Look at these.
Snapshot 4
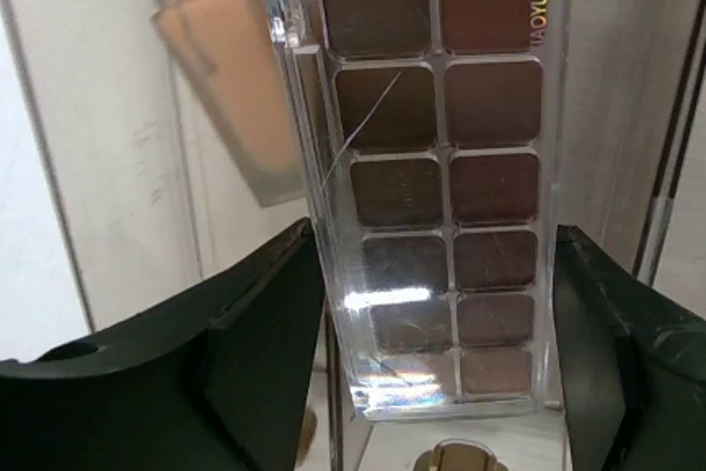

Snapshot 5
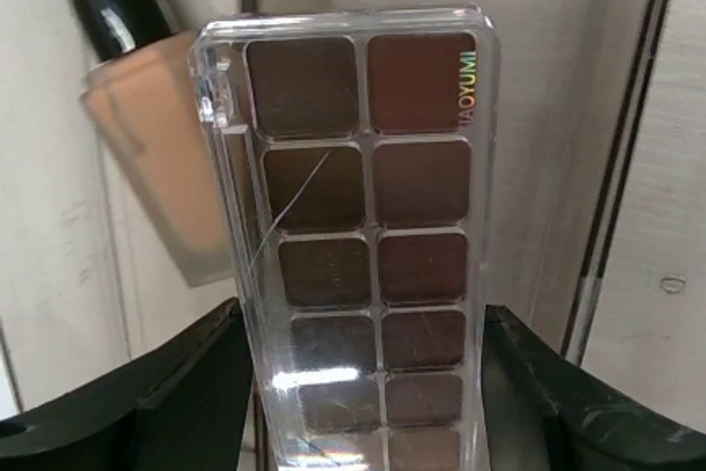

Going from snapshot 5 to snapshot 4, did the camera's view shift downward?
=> Yes.
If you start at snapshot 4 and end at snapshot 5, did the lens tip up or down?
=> Up.
